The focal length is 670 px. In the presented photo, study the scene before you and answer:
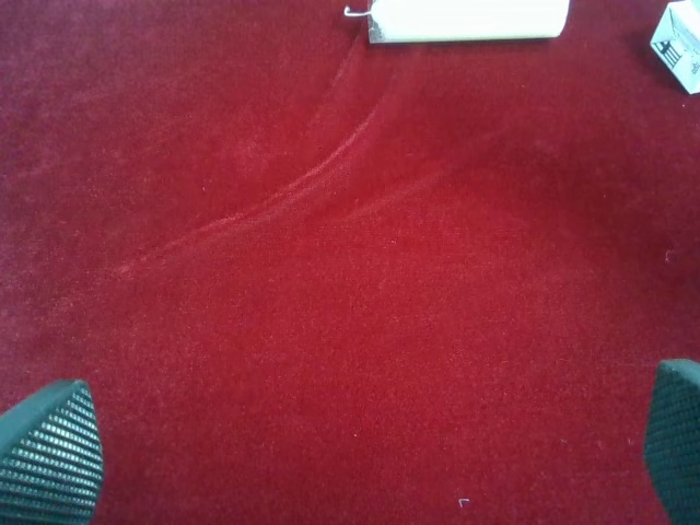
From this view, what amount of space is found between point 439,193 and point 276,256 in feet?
0.406

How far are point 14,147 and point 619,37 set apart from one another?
0.486 metres

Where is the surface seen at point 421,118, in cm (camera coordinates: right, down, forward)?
(5.2, -11.0, 50.7)

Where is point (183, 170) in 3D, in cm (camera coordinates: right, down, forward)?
(-11.9, -6.6, 46.8)

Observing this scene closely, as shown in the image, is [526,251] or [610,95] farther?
[610,95]

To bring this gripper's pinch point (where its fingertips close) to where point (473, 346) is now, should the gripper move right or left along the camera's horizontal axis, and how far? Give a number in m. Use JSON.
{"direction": "right", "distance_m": 0.068}

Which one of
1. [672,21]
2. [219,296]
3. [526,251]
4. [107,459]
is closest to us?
[107,459]

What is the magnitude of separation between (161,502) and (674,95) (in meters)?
0.474

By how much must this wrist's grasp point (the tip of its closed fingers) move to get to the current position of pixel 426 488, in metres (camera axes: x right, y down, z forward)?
(0.034, 0.089, 0.230)

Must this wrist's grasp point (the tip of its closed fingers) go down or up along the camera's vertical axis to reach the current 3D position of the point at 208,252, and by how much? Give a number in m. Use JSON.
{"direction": "up", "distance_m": 0.035}

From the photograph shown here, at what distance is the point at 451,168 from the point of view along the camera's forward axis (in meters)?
0.479

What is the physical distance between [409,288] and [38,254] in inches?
9.21

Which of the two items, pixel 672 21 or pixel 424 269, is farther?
pixel 672 21

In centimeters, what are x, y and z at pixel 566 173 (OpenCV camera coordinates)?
(15.3, -6.5, 48.2)

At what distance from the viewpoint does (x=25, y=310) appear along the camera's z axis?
40.0 cm

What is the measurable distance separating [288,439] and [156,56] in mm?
333

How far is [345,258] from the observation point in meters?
0.431

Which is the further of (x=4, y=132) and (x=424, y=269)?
(x=4, y=132)

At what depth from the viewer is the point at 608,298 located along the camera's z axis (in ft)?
1.385

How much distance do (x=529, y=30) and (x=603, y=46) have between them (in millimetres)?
65

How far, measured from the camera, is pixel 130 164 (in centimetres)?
46.8

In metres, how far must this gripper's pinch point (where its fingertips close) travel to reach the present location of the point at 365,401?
0.261

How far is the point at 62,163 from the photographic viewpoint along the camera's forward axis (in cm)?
46.6

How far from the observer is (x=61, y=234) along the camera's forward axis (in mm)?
432

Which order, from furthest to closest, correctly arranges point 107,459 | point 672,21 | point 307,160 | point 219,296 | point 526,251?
point 672,21 → point 307,160 → point 526,251 → point 219,296 → point 107,459

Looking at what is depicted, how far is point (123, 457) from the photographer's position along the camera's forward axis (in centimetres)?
35.3

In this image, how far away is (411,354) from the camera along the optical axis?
0.393 metres
